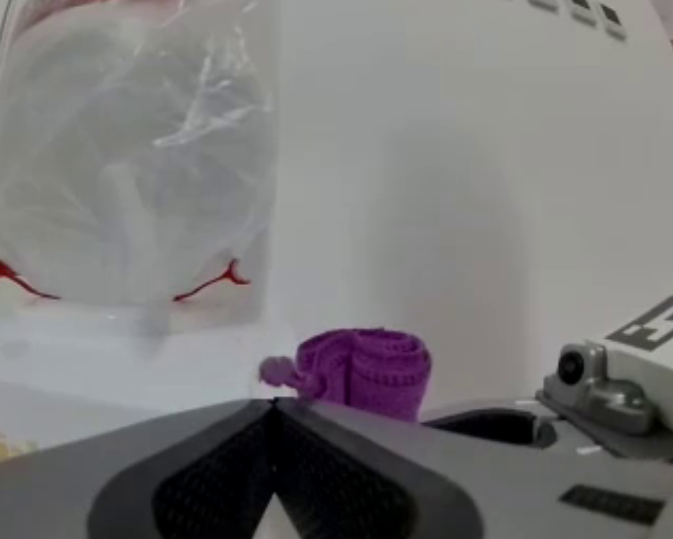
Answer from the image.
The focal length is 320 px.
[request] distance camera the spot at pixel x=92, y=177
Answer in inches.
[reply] 5.0 inches.
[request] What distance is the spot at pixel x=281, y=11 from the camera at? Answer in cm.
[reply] 40.9 centimetres.
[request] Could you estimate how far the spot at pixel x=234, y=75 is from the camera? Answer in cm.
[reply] 15.7 centimetres.
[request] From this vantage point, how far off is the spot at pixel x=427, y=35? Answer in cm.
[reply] 46.1 centimetres.
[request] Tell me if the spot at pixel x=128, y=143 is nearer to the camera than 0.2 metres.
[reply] Yes.
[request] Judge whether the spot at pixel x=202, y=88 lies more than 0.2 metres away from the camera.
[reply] No.
